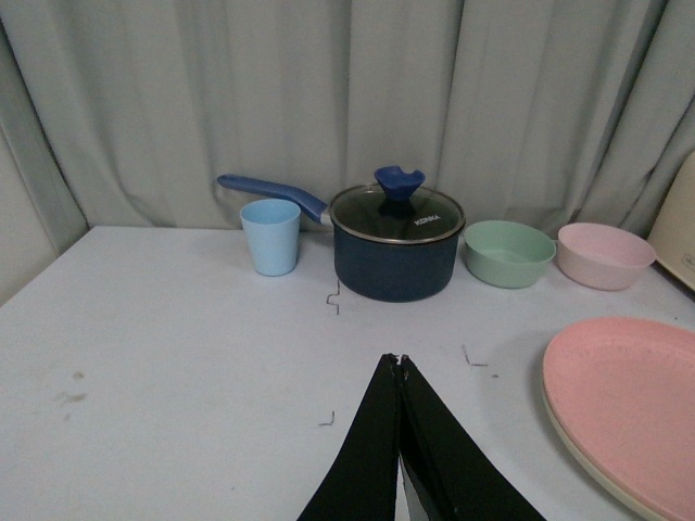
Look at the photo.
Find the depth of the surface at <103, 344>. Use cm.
46.8 cm
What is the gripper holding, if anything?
Nothing
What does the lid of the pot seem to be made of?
It seems to be clear glass with a metal rim and a blue knob, probably plastic.
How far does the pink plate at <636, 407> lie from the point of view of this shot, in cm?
39.0 cm
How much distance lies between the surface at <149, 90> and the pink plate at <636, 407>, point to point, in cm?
63.0 cm
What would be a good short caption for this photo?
Kitchenware on a white table
